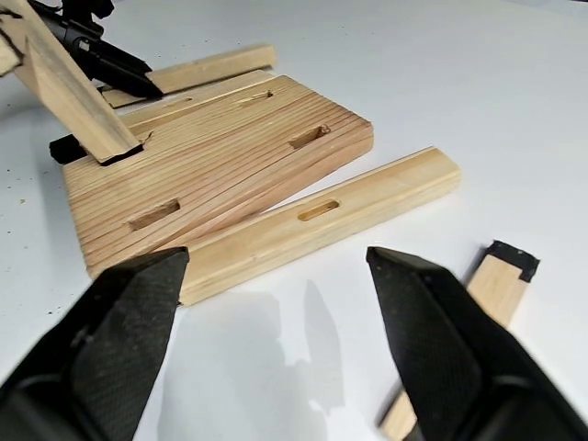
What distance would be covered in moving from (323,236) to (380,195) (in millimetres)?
46

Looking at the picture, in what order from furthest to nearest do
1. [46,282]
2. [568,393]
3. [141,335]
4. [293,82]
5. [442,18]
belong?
[442,18] → [293,82] → [46,282] → [568,393] → [141,335]

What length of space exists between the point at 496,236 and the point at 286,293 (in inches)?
5.09

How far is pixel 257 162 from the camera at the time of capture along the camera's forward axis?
0.672ft

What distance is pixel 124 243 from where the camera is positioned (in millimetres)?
168

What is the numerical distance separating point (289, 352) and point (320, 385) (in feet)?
0.068

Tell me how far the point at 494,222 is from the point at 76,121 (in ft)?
0.928

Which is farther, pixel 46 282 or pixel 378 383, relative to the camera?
pixel 46 282

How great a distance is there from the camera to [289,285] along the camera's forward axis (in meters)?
0.163

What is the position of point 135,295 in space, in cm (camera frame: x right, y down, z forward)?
(-3.7, 1.4, 6.8)

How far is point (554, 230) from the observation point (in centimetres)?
16.2

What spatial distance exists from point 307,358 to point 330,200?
0.311ft

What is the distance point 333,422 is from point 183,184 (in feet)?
0.550

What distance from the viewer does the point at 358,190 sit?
0.596ft

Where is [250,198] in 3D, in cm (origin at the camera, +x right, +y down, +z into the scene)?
(-2.6, -2.5, 18.8)

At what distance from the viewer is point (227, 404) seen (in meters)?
0.131

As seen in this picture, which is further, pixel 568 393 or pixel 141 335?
pixel 568 393

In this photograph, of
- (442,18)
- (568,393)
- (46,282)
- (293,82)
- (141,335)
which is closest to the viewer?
(141,335)

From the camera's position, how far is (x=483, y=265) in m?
0.149

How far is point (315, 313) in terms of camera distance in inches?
5.98

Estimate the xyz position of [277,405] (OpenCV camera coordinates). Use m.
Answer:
(-0.005, 0.078, 0.129)

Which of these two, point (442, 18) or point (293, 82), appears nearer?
point (293, 82)

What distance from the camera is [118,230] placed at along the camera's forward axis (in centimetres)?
17.5
